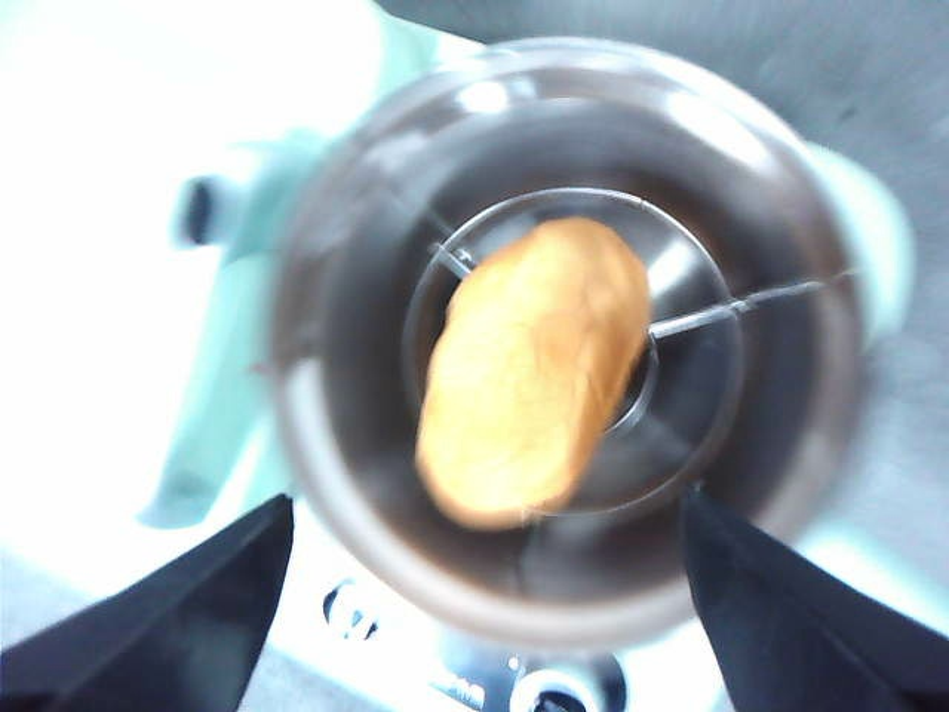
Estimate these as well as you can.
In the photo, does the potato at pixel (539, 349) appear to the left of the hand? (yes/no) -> No
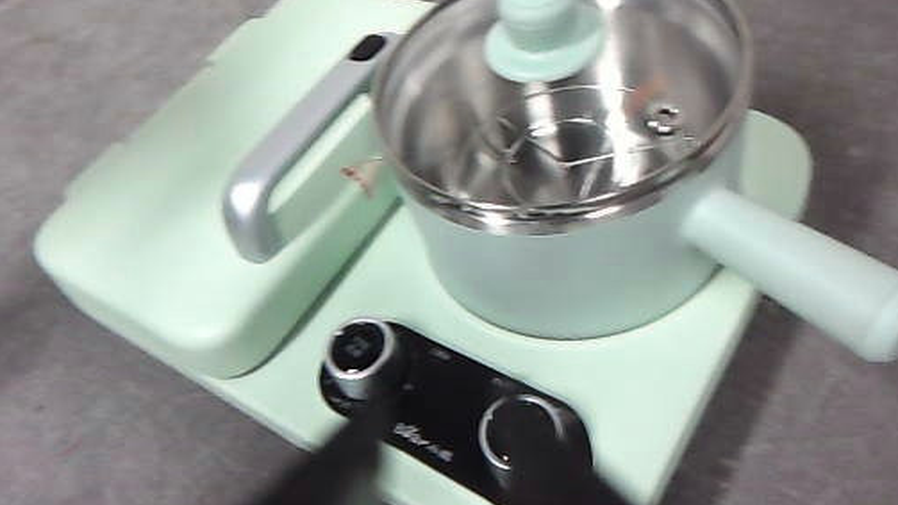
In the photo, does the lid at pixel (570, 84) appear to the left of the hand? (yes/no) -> No
